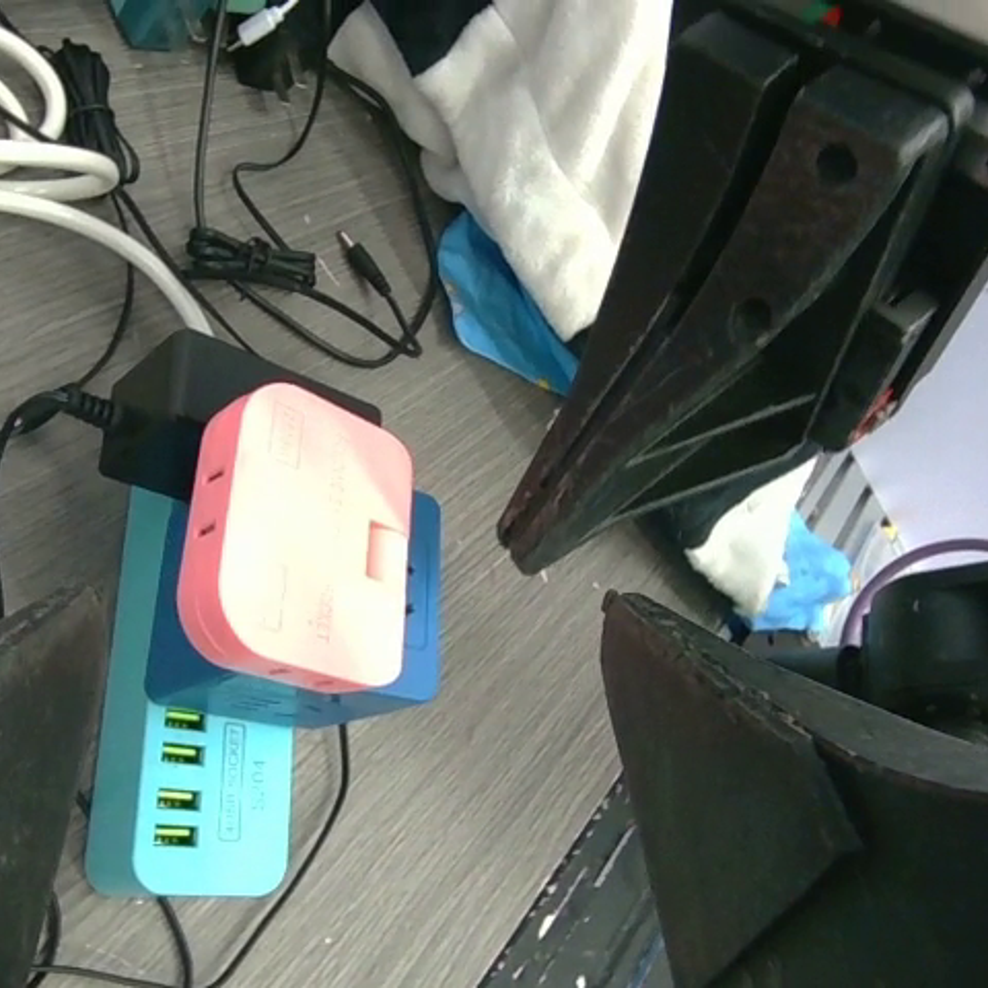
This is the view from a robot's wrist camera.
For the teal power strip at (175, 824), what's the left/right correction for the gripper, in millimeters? 49 mm to the left
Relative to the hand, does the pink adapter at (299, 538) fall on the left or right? left
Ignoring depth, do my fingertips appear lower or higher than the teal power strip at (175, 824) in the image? higher
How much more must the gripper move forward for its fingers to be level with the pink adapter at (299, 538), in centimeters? 3.7 cm
